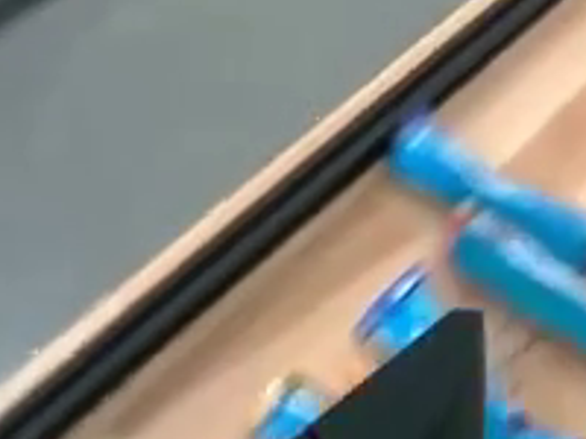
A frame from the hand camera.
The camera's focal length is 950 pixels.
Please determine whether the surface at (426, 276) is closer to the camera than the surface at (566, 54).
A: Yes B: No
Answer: A
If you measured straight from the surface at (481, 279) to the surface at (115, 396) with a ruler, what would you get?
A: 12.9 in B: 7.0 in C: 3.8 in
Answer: B
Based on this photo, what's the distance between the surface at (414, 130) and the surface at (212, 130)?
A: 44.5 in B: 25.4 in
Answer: A
